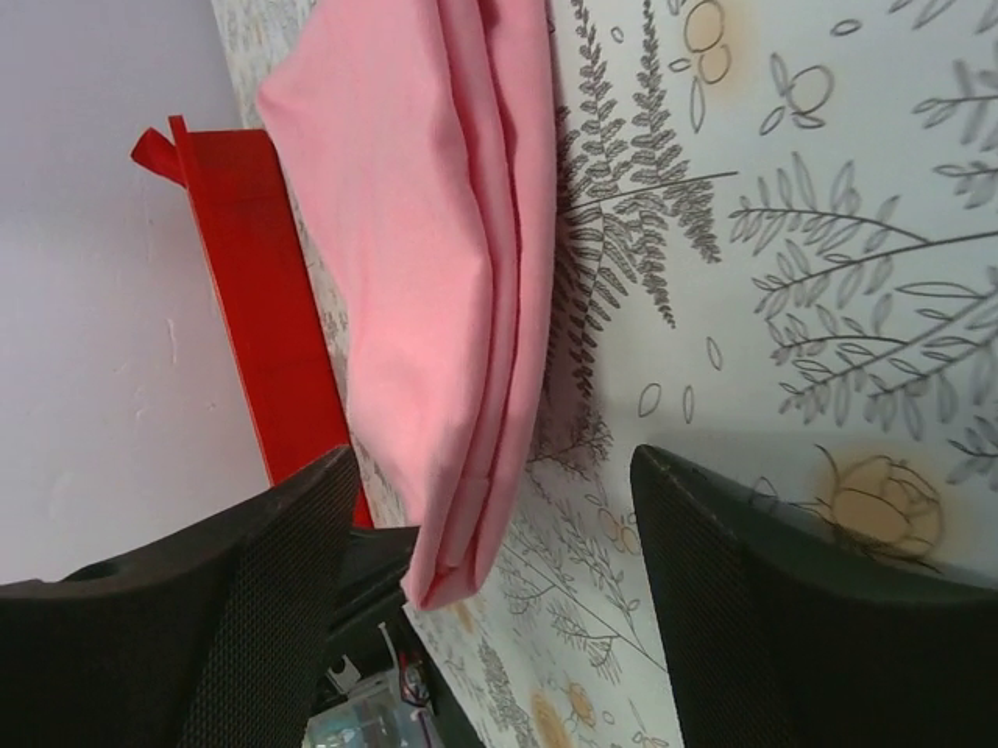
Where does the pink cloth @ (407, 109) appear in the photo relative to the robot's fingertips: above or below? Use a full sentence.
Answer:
The pink cloth @ (407, 109) appears above the robot's fingertips in the photo.
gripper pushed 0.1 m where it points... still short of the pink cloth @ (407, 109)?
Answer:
No
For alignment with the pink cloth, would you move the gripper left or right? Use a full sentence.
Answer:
In this image, the pink cloth sits on the gripper's left.
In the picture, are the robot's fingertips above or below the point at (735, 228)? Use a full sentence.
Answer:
The robot's fingertips appear below the point at (735, 228) in the picture.
